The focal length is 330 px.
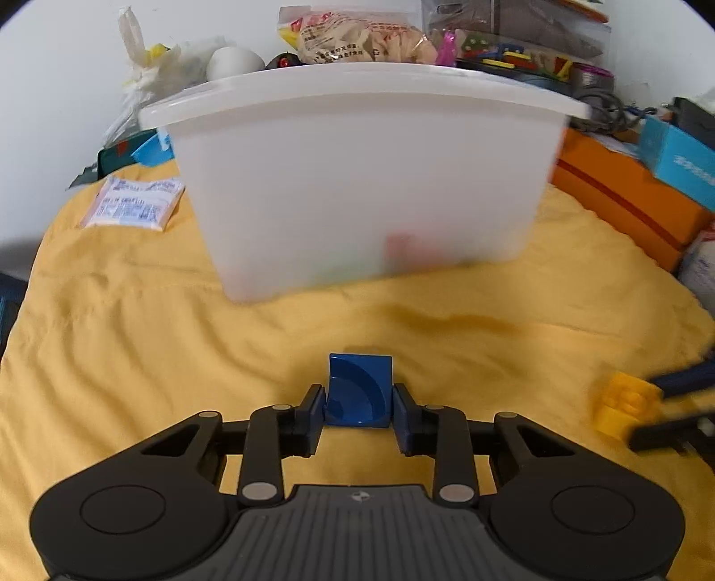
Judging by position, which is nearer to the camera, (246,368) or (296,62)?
(246,368)

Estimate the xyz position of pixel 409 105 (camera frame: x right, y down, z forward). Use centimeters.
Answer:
(2.9, -11.7, 15.3)

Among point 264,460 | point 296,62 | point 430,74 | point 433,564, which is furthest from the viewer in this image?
point 296,62

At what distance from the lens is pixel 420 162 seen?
0.597 feet

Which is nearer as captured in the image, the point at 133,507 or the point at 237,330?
the point at 133,507

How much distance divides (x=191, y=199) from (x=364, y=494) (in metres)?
0.180

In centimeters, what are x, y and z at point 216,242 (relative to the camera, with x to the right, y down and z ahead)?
(-8.7, -4.8, 19.1)

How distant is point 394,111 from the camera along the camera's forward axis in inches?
6.09

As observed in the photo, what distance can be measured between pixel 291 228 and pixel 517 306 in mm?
163

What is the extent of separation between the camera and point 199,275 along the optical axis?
24.5 cm

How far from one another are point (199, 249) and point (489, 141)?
0.249 meters

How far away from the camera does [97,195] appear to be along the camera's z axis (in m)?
0.306

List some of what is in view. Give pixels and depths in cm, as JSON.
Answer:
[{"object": "white packet", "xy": [134, 204], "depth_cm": 30.5}, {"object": "yellow cloth", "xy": [134, 335], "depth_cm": 19.6}, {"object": "white bin", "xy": [358, 179], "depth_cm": 18.3}, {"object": "blue block", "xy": [360, 389], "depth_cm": 14.0}]

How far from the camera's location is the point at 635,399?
13.5 centimetres

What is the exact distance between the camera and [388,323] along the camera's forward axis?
0.677ft

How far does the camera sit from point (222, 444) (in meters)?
0.089

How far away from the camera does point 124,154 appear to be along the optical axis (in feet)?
1.205

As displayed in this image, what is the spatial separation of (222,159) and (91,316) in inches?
6.59
